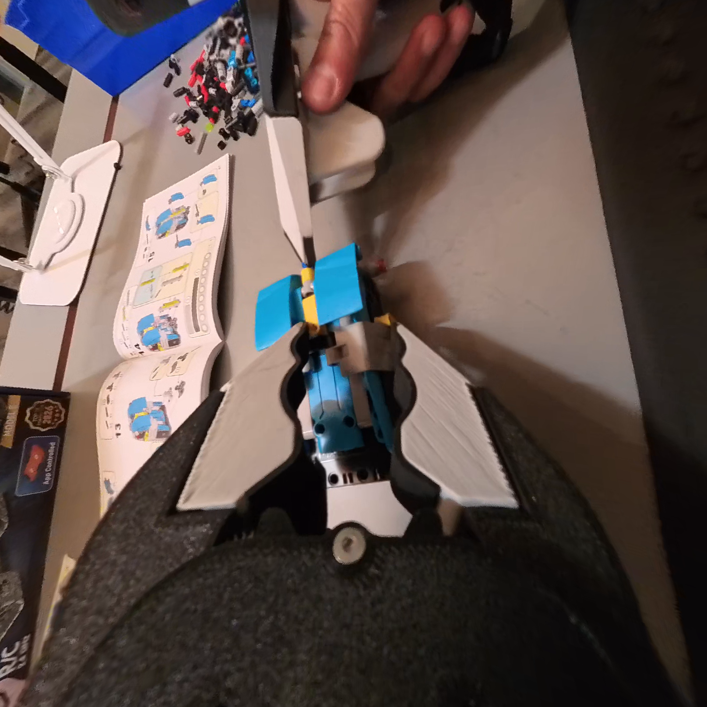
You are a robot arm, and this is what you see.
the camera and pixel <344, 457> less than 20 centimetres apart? yes
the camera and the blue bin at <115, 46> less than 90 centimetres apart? yes
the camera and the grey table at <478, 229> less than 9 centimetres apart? no
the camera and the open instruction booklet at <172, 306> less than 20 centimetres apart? no
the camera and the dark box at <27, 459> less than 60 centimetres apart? yes
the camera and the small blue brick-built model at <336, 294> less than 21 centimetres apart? yes
